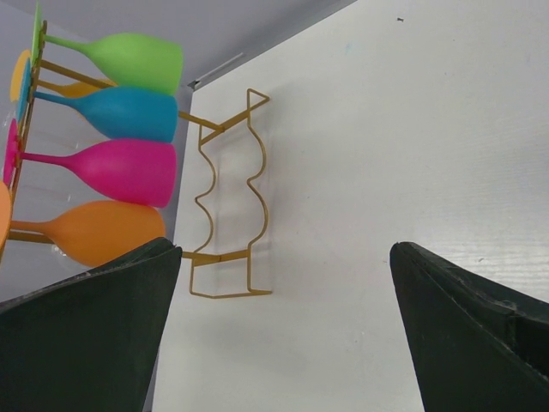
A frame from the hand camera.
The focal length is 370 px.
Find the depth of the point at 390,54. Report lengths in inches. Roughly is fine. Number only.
19
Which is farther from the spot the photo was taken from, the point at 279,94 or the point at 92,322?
point at 279,94
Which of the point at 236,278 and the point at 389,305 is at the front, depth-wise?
point at 389,305
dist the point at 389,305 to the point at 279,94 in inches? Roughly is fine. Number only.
16
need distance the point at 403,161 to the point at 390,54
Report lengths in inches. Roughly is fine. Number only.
6
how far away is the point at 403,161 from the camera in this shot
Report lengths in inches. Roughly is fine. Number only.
18
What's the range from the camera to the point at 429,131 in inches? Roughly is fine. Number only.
17
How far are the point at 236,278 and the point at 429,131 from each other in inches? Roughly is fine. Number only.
15
